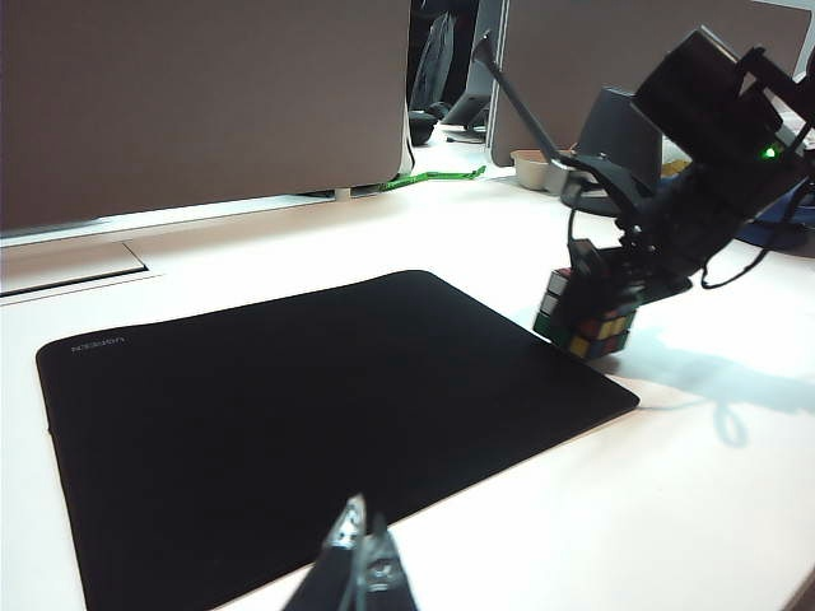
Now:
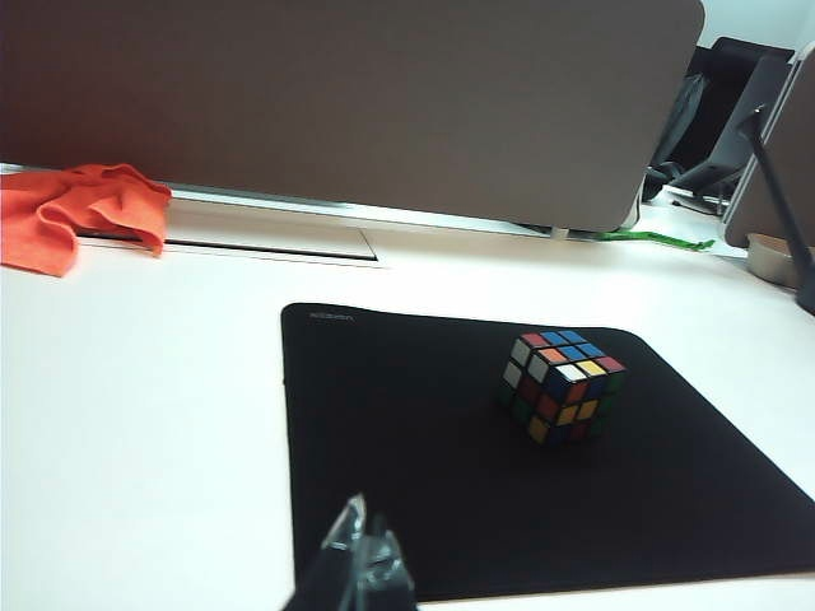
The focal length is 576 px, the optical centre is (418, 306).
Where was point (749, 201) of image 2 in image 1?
[503, 122]
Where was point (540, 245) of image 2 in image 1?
[326, 209]
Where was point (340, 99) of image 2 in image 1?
[50, 107]
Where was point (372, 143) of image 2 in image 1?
[106, 146]
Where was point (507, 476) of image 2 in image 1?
[315, 441]
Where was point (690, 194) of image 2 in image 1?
[462, 128]
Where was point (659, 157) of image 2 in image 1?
[432, 99]
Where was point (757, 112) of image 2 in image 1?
[485, 38]
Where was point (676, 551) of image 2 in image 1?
[481, 451]
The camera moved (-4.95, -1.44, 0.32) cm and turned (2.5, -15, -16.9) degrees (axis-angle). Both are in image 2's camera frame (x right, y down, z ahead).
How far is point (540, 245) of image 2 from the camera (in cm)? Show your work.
Same point in image 1: (326, 209)
Lens distortion: small
Without the rotation = (326, 209) rotated by (-2.5, 15, 16.9) degrees = (504, 234)
Shift in x = 504 - 540 = -36 px
Pixels from centre = 504 - 418 = 86 px
Depth = (focal length * move right - pixels from centre * move ahead) / shift = (576 * (-4.95) - 86 * 0.32) / (-36) = (-2851.2 - 27.52) / (-36) = -2878.72 / (-36) = 80.0 cm
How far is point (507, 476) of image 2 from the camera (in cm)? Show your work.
Same point in image 1: (315, 441)
Lens distortion: small
Without the rotation = (315, 441) rotated by (-2.5, 15, 16.9) degrees = (426, 451)
Shift in x = 426 - 507 = -81 px
Pixels from centre = 426 - 418 = 8 px
Depth = (focal length * move right - pixels from centre * move ahead) / shift = (576 * (-4.95) - 8 * 0.32) / (-81) = (-2851.2 - 2.56) / (-81) = -2853.76 / (-81) = 35.2 cm
